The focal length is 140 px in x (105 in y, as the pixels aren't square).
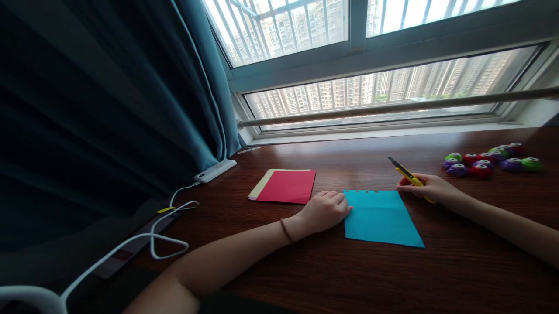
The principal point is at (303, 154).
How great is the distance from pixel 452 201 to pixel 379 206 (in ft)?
0.383

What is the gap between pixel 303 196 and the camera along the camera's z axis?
0.356m

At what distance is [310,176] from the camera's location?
42.0cm

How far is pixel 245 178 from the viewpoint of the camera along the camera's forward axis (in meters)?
0.497

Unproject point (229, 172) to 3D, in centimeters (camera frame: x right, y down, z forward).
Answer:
(-30.5, 9.8, 56.3)

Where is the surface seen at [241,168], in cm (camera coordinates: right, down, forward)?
(-26.6, 7.5, 58.6)

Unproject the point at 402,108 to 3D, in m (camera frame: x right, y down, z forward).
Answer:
(0.371, -0.229, 0.506)

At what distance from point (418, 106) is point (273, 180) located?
2.012 feet

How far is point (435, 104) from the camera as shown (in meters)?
0.477

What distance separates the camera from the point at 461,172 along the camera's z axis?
0.327 metres

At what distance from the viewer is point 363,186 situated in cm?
35.7

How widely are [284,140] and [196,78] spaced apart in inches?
17.79

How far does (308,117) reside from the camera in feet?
1.966

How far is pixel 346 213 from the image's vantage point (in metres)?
0.284

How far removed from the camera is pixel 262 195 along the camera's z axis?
38.4 centimetres

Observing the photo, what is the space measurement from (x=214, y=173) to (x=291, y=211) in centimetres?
37.9

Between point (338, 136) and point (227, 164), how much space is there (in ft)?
1.769
